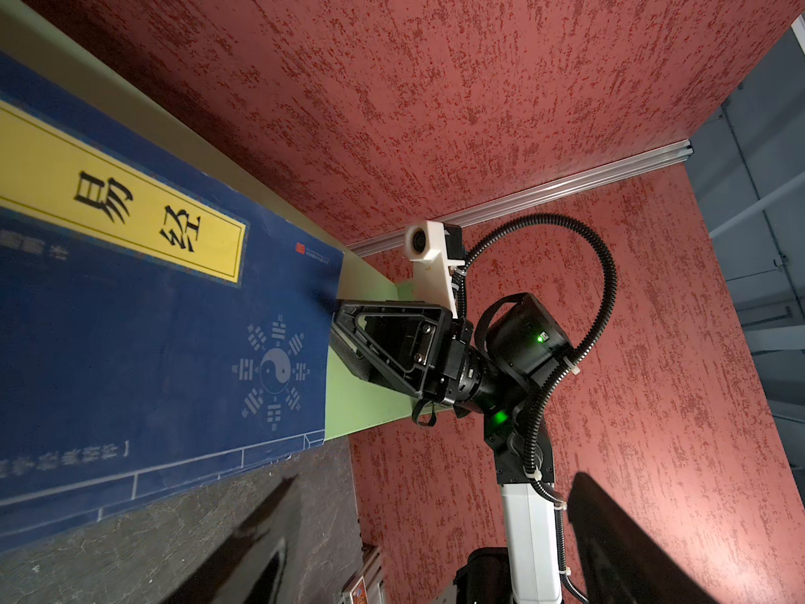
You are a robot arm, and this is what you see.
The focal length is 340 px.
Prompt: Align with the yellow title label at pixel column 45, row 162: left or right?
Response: Looks like left.

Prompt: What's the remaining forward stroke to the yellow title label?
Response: Something like 5.2 cm.

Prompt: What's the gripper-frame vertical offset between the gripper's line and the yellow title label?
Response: Just 7.6 cm up.

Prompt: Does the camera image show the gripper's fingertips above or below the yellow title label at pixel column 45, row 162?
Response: The gripper's fingertips appear below the yellow title label at pixel column 45, row 162 in the camera image.

